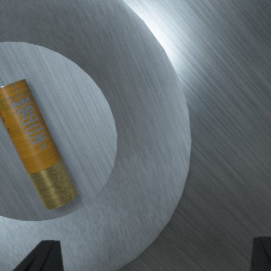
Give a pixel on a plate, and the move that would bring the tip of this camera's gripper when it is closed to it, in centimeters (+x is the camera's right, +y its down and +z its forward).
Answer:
(88,117), offset (-3.1, -4.7, 7.6)

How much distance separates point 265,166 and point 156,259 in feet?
0.28

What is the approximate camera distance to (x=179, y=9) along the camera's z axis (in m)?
0.16

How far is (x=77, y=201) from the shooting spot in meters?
0.19

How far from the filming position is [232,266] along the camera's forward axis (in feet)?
0.67

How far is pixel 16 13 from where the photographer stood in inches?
6.20

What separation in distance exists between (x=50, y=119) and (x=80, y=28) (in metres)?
0.05

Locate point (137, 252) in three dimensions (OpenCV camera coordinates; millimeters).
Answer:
(1, 64, 184)

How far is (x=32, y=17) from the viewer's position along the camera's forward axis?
0.16 metres

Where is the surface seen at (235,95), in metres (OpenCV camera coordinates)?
(0.052, -0.021, 0.172)

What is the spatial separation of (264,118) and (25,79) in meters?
0.13

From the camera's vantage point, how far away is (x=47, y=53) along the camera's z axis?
0.550 ft

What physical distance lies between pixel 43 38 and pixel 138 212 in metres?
0.10

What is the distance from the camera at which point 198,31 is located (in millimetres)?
164

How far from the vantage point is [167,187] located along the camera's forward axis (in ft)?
0.57

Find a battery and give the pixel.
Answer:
(33, 143)
